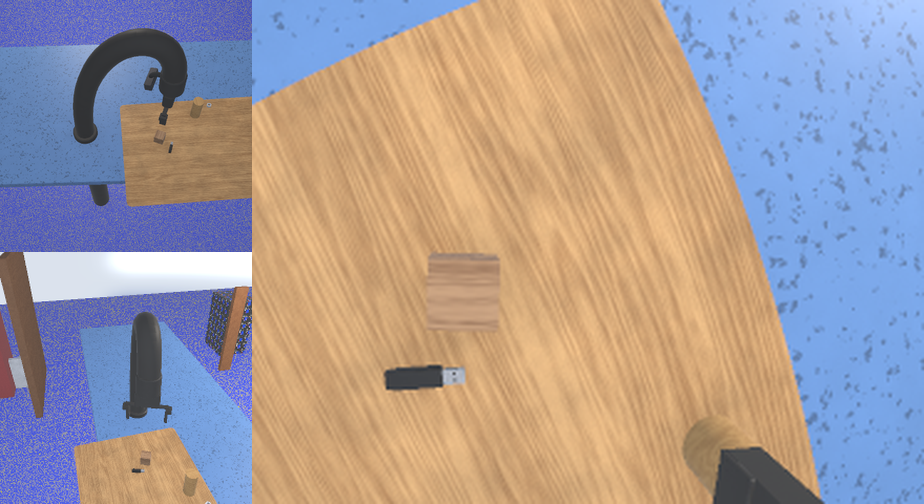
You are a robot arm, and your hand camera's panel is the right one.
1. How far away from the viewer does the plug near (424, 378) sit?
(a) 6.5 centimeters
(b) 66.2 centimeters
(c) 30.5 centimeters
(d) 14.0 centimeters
(c)
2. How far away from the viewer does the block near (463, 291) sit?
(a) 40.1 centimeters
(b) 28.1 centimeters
(b)
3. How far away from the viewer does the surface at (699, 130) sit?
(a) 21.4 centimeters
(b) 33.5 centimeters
(b)
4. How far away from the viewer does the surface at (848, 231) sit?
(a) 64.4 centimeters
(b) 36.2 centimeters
(b)
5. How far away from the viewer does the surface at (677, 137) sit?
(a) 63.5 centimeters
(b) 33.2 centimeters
(b)
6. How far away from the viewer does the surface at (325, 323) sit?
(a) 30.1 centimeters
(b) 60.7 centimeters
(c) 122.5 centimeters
(a)
